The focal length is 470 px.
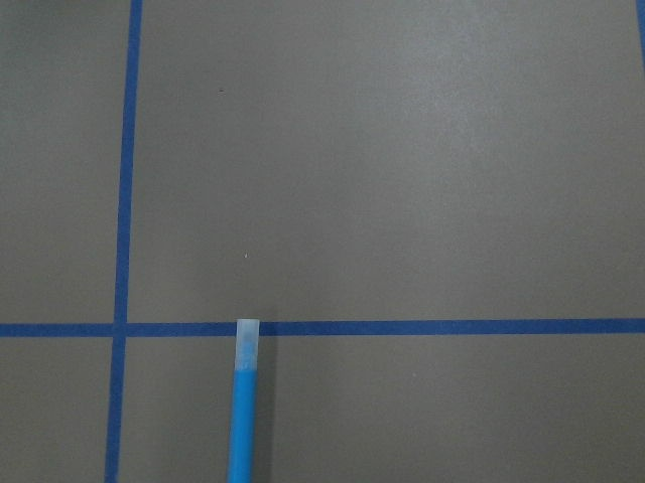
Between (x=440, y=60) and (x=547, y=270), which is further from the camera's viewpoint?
(x=440, y=60)

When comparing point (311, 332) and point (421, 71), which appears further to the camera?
point (421, 71)

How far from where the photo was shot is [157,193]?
14.06 inches

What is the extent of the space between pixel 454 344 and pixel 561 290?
0.274 feet

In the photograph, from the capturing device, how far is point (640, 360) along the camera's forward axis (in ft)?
1.01

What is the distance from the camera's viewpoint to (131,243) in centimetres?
35.2

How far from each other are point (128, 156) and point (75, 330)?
5.44 inches

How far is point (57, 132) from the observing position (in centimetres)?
37.3

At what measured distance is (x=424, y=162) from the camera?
1.129ft

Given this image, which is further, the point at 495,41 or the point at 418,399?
the point at 495,41

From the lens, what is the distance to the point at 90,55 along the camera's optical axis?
0.38 m

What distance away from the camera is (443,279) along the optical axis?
32.9cm

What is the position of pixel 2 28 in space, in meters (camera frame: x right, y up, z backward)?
(-0.273, 0.180, -0.393)

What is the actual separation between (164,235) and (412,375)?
20.8 cm

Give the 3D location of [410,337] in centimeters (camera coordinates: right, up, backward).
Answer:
(6.1, -6.8, -32.4)

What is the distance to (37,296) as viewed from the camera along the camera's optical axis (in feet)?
1.15

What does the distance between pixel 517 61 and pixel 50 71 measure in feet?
1.22

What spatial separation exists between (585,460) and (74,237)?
39.4cm

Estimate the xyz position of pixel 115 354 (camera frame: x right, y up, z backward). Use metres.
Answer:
(-0.151, -0.084, -0.339)

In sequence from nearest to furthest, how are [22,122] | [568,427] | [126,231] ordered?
1. [568,427]
2. [126,231]
3. [22,122]

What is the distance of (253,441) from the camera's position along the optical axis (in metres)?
0.32

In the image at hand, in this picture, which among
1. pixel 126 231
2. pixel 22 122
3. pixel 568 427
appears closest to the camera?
pixel 568 427

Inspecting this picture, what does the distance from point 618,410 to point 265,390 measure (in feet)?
0.78
